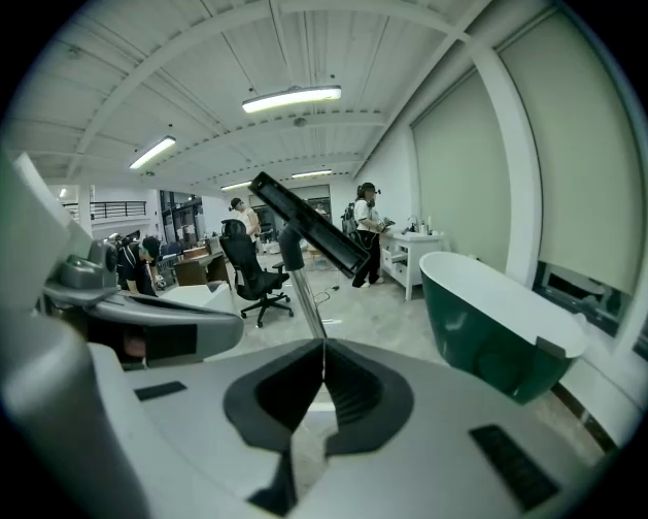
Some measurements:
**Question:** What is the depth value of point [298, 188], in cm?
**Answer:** Maybe 437.0 centimeters.

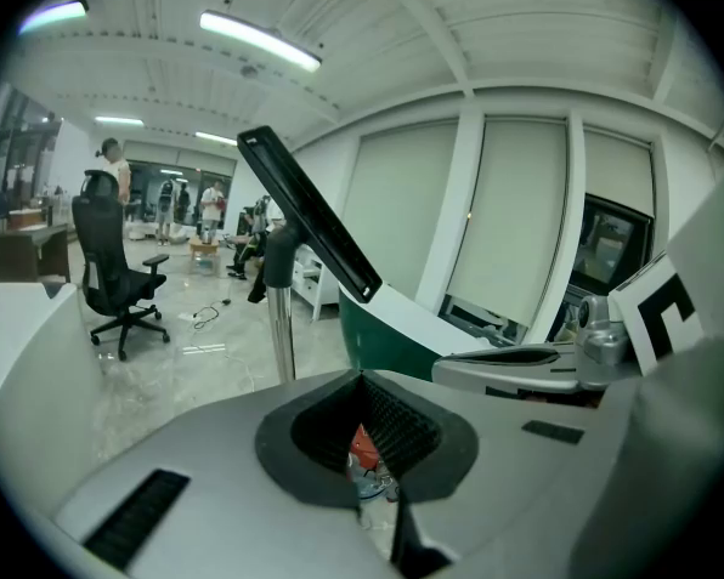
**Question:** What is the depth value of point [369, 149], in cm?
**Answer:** Maybe 223.5 centimeters.

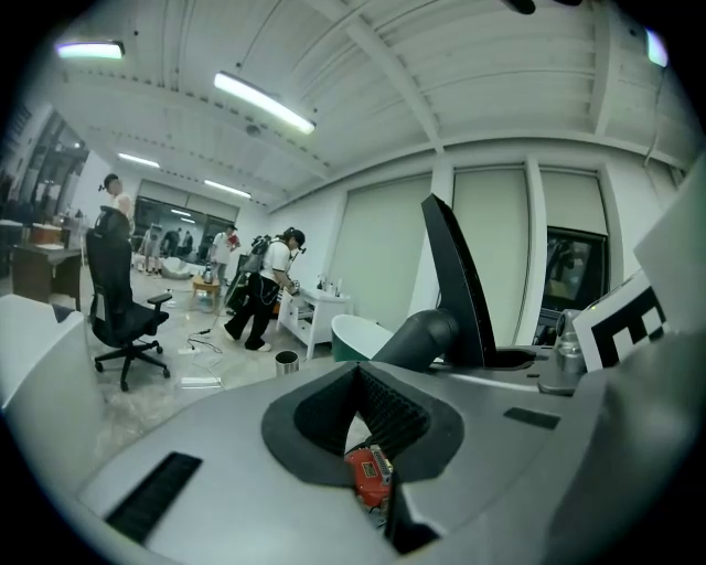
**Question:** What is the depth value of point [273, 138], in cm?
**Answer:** Maybe 185.9 centimeters.

